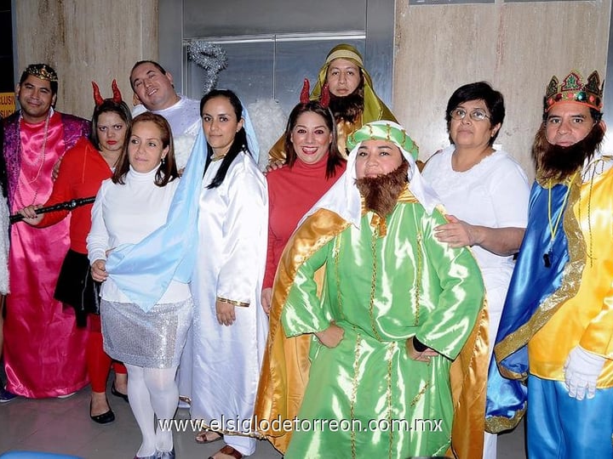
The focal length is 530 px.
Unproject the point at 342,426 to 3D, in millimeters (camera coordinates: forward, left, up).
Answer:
(2375, -162, -885)

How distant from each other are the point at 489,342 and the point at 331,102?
190cm

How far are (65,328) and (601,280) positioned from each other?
3.58m

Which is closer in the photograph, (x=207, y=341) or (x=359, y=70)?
(x=207, y=341)

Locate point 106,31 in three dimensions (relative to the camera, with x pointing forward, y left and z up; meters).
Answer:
(5.54, 2.10, 2.09)

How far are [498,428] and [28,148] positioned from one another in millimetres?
3661

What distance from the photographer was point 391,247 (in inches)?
90.3

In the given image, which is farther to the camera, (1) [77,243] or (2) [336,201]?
(1) [77,243]

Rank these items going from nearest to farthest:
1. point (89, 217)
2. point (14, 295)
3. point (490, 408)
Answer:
1. point (490, 408)
2. point (89, 217)
3. point (14, 295)

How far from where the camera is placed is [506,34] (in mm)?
4704

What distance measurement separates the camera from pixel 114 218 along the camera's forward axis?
9.21 ft

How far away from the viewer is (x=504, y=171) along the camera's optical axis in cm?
261

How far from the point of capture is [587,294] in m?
2.20

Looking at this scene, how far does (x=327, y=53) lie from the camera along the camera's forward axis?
17.4ft

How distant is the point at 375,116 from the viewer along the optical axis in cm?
354

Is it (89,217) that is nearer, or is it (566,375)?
(566,375)

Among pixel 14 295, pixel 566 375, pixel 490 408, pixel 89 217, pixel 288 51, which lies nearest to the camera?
pixel 566 375

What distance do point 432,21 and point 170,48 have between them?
8.77ft

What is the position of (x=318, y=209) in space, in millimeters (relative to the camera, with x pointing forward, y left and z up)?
(2430, -57, 92)

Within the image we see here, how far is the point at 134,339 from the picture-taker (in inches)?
110

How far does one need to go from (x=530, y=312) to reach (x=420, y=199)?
704 mm

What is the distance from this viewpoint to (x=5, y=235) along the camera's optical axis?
386cm

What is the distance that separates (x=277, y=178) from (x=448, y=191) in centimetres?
93
